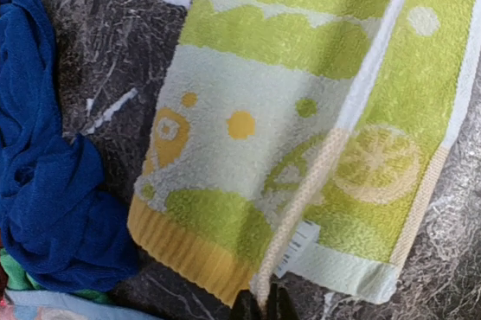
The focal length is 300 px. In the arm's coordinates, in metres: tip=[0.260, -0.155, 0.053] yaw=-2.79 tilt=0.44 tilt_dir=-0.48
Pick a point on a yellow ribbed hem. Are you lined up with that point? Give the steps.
Yellow ribbed hem: at (207, 265)
Spot straight below the gripper: (282, 265)
Offset right in the image ≈ -0.026 m
Offset up in the image ≈ 0.004 m
Image right, in the arm's axes = (cos(yaw), sin(yaw)) = (cos(-2.79), sin(-2.79)) = (-0.939, -0.344)
Image up, in the arm's axes = (-sin(yaw), cos(yaw)) = (0.344, -0.939)
Move = offset right · image right + offset up · image up = -0.026 · (-0.939, -0.344) + 0.004 · (0.344, -0.939) = (0.026, 0.005) m
New position = tip + move = (0.260, -0.155) + (0.026, 0.005) = (0.286, -0.150) m
Length of the move = √(0.026² + 0.005²) = 0.026 m
Lined up (within 0.02 m)? 0.026 ≥ 0.02, so no
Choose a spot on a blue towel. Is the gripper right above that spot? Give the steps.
Blue towel: at (62, 227)
Spot straight below the gripper: (282, 265)
Offset right in the image ≈ -0.125 m
Offset up in the image ≈ 0.001 m
Image right, in the arm's axes = (cos(yaw), sin(yaw)) = (cos(-2.79), sin(-2.79)) = (-0.939, -0.344)
Image up, in the arm's axes = (-sin(yaw), cos(yaw)) = (0.344, -0.939)
Move = offset right · image right + offset up · image up = -0.125 · (-0.939, -0.344) + 0.001 · (0.344, -0.939) = (0.118, 0.042) m
New position = tip + move = (0.260, -0.155) + (0.118, 0.042) = (0.378, -0.113) m
Length of the move = √(0.118² + 0.042²) = 0.125 m
Lined up (within 0.02 m)? 0.125 ≥ 0.02, so no
